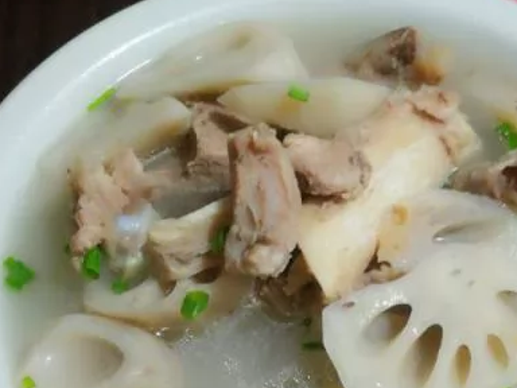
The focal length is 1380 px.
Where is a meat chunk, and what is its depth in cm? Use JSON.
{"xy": [393, 179], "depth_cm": 37.2}
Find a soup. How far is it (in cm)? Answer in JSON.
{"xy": [331, 293], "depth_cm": 34.9}
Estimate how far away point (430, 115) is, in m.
0.384
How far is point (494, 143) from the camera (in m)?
0.405
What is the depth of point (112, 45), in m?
0.403
